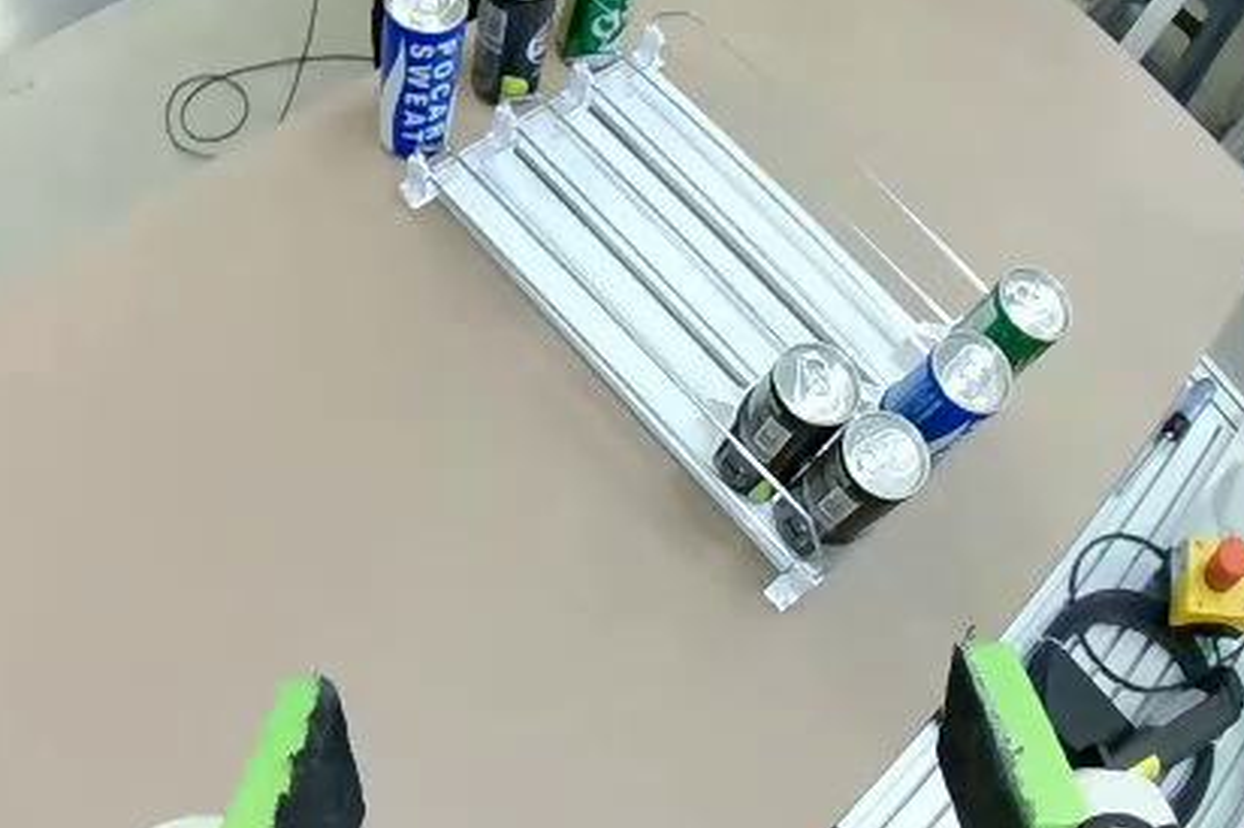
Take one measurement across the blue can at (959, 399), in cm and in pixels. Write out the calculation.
Actual span ≈ 4.6 cm
Edges: (924, 361), (980, 421)
Span in pixels = sqrt((980 - 924)^2 + (421 - 361)^2) = 82 px
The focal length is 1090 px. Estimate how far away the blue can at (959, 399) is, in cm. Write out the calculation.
Distance = focal length * actual span / span in pixels = 1090 * 4.6 / 82 = 61.1 cm
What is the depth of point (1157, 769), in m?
0.757
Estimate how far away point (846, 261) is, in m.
0.780
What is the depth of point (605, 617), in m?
0.641
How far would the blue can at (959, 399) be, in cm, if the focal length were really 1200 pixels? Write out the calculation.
Distance = focal length * actual span / span in pixels = 1200 * 4.6 / 82 = 67.3 cm
